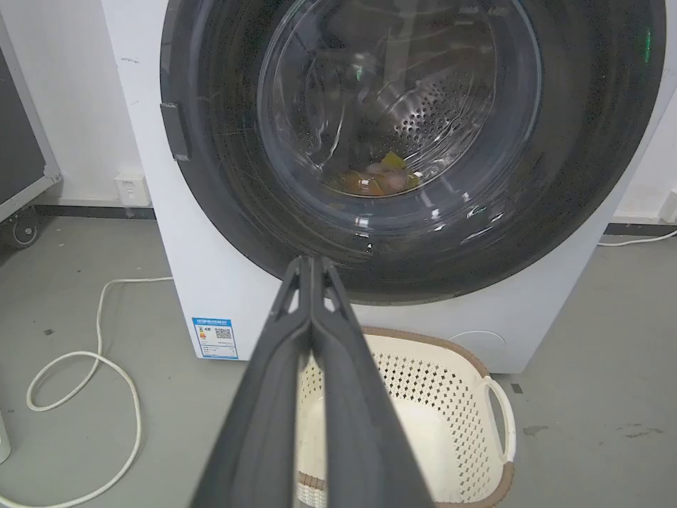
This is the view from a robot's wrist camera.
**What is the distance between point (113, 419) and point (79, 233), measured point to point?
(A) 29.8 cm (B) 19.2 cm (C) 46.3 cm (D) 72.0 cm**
(D)

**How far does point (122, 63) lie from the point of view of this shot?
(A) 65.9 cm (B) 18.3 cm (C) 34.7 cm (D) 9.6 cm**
(C)

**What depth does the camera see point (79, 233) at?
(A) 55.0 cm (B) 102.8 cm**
(B)

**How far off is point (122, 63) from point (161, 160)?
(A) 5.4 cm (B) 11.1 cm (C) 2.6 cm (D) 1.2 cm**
(B)

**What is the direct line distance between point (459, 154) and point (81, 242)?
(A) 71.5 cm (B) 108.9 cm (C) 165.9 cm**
(B)

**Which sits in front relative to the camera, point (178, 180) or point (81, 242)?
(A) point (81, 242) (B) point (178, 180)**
(B)

